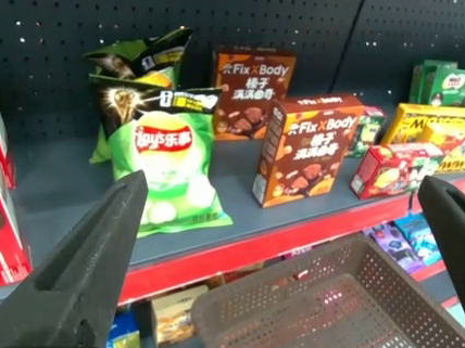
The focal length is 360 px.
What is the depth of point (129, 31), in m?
0.540
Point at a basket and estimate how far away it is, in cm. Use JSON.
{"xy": [337, 314], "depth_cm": 62.5}
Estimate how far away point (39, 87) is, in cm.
53.2
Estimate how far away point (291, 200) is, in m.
0.593
